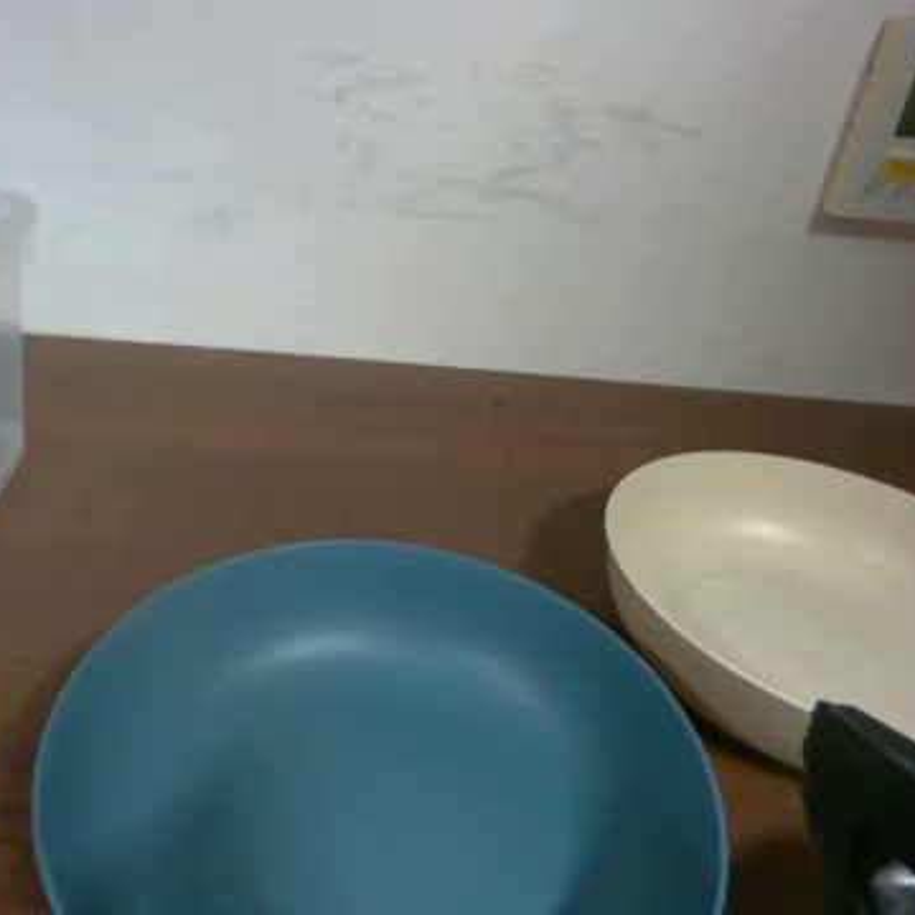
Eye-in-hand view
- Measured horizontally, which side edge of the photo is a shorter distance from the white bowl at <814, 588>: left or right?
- Right.
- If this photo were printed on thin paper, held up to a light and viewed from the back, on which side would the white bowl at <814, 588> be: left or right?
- Left.
